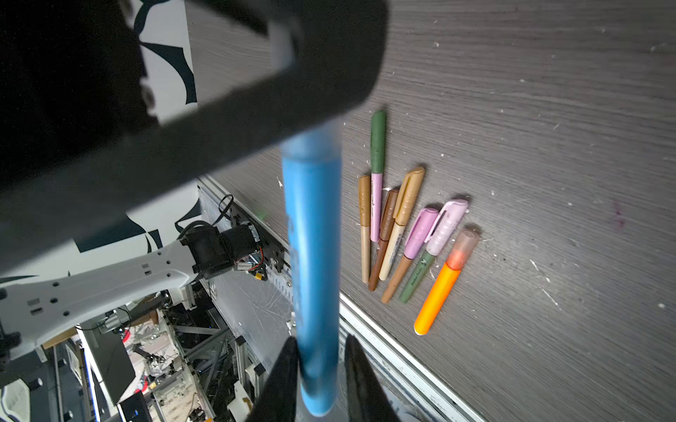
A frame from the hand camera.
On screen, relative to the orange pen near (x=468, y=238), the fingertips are lower.
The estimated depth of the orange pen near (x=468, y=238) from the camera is 207 mm.
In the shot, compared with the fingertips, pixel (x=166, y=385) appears lower.
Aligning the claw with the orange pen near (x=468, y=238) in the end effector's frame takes 129 mm to the right and 24 mm down.
